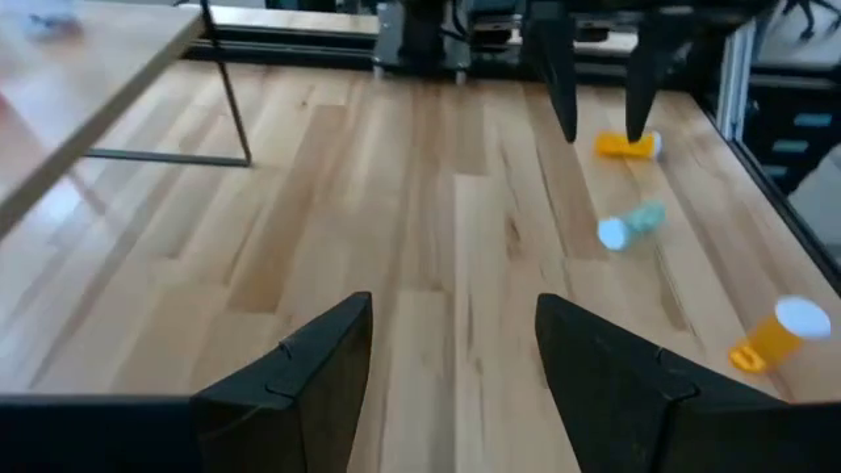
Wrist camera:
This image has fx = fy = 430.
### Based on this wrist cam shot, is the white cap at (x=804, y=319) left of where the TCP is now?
no

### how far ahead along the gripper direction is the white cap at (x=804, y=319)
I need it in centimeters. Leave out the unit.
13

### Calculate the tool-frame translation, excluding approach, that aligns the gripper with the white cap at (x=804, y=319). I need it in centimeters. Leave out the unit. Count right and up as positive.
[22, -8]

